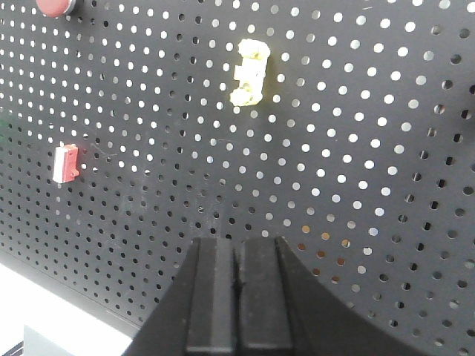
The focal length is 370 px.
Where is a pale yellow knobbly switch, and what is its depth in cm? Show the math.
Location: (249, 72)
Endpoints: (245, 105), (255, 40)
Size in pixels = √((255 - 245)² + (105 - 40)²) = 66 px
Physical size ≈ 5.0 cm
Distance from the camera = focal length · physical size / size in pixels = 370 · 5.0 / 66 = 28.0 cm
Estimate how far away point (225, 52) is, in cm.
30.4
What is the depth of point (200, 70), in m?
0.316
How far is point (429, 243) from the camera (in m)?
0.263
